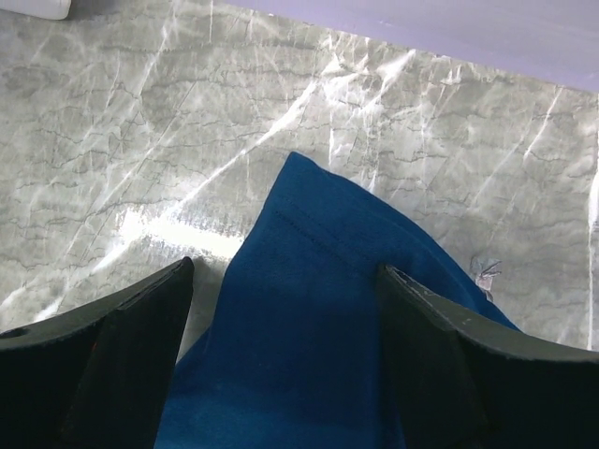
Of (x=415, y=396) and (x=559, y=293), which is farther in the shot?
(x=559, y=293)

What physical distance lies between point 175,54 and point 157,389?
0.444 feet

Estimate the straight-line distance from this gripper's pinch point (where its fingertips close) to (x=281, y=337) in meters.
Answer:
0.028

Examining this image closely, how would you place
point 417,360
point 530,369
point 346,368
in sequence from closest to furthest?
point 530,369 → point 417,360 → point 346,368

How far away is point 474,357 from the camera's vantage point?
0.067m

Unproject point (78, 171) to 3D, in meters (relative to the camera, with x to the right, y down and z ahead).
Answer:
(-0.095, -0.024, 0.157)

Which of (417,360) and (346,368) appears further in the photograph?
(346,368)

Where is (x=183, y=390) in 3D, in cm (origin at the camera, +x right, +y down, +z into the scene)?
(-4.7, 6.8, 15.0)

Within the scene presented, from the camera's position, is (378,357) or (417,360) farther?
(378,357)

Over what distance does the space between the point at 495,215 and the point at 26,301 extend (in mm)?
204

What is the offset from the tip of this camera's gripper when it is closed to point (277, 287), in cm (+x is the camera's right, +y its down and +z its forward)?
(-0.3, 0.8, 0.4)

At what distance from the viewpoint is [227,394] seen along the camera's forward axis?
151 mm

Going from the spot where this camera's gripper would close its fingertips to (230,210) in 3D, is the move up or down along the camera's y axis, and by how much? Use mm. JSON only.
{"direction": "up", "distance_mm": 25}

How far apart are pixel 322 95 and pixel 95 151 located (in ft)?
0.332

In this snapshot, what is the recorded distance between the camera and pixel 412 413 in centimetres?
10.3

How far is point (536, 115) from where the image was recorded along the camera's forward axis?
159 millimetres

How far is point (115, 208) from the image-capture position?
0.513 ft

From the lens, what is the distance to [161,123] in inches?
6.24

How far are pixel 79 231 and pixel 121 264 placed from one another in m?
0.023

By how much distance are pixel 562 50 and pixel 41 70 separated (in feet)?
0.743

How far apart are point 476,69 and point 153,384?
178 mm

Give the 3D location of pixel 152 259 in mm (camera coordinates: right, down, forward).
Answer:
(-62, 14, 155)

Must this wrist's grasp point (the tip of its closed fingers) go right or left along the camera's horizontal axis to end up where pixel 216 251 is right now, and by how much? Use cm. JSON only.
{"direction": "left", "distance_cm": 2.9}

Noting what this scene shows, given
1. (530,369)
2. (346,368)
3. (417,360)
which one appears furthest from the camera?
(346,368)

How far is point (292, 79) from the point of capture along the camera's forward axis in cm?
16.0

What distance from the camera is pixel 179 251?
0.156 meters

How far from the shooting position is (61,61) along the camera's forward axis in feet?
0.524
